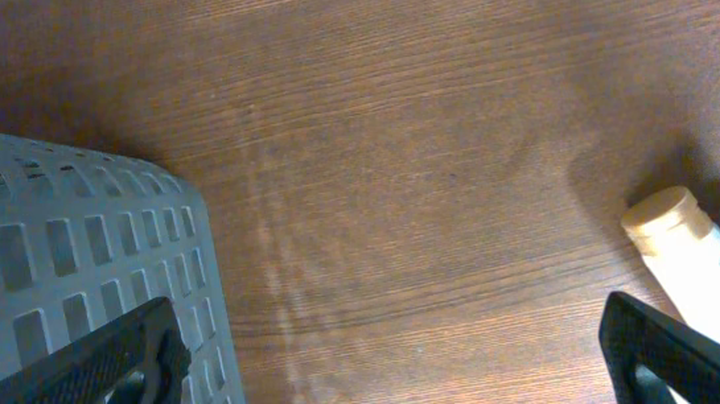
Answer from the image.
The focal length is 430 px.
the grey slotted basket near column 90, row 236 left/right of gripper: left
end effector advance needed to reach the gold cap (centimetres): 17
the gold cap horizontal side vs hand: right
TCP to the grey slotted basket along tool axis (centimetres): 11
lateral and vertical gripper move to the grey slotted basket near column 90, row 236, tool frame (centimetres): left by 15 and down by 5
